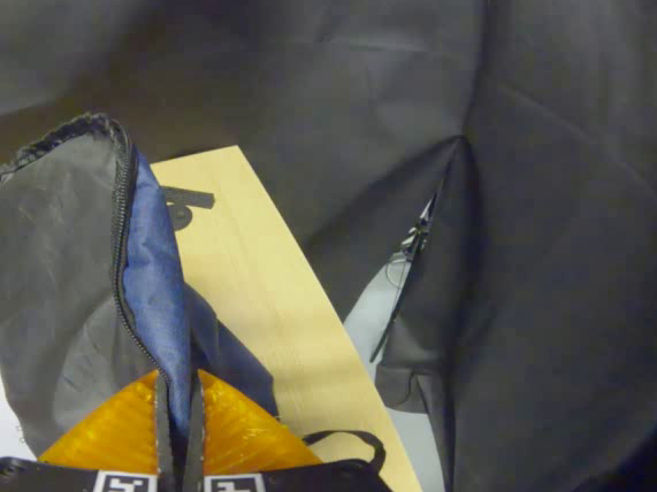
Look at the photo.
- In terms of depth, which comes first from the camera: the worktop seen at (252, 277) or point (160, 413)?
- Point (160, 413)
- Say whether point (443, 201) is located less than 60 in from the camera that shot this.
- Yes
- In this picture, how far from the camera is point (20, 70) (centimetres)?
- 32.1 cm
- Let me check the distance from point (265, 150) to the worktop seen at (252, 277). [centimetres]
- 28.9 cm
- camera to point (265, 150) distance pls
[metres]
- 0.622 m
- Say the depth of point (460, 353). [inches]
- 36.1 in
